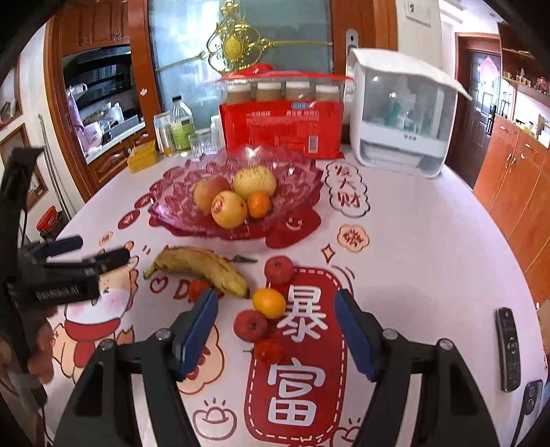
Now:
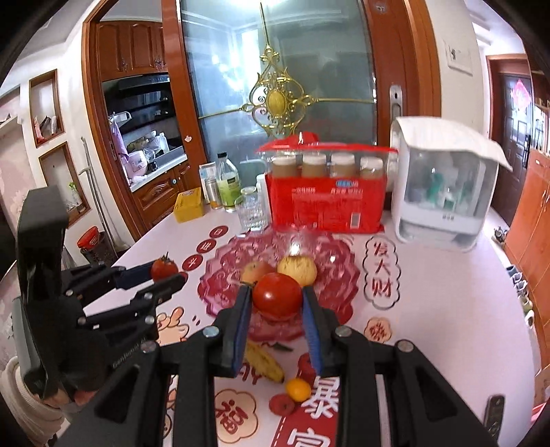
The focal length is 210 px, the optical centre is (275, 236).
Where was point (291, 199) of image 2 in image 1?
[246, 124]
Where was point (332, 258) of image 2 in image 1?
[291, 170]
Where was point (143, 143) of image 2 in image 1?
[98, 117]
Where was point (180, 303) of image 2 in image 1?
[131, 238]
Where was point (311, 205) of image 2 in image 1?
[266, 129]
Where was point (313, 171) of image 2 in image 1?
[268, 96]
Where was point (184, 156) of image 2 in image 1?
[139, 125]
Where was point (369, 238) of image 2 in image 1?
[329, 163]
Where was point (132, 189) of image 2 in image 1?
[88, 161]
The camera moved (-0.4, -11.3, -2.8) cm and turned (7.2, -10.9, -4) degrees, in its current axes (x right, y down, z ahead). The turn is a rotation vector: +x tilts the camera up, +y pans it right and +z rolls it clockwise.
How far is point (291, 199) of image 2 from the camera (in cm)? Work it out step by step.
Same point in image 1: (246, 124)
Lens distortion: too large to triangulate
Depth ≈ 49.2 cm
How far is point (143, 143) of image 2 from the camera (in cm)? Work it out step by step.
Same point in image 1: (98, 117)
Lens distortion: too large to triangulate
Depth ≈ 141.6 cm
